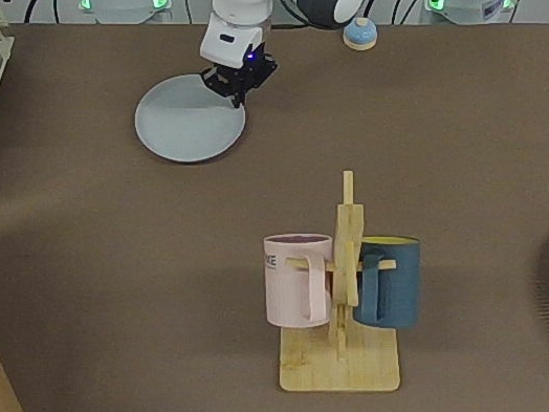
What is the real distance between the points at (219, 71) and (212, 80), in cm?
2.5
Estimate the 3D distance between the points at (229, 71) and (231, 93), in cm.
5.7
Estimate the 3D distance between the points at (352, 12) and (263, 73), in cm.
23.6
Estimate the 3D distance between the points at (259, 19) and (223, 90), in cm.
18.2
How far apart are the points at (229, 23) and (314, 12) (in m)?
0.129
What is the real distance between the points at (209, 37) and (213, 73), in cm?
11.4
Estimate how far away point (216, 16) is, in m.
0.932
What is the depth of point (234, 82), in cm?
105.2
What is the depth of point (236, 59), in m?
0.915
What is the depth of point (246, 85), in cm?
108.3
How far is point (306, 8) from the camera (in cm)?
88.1
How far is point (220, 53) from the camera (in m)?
0.916
